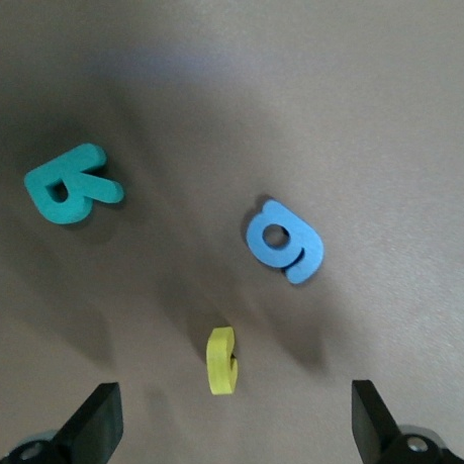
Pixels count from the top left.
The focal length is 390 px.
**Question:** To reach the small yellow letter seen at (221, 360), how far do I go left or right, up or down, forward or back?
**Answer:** 0.5 cm left, 1.7 cm up and 1.3 cm back

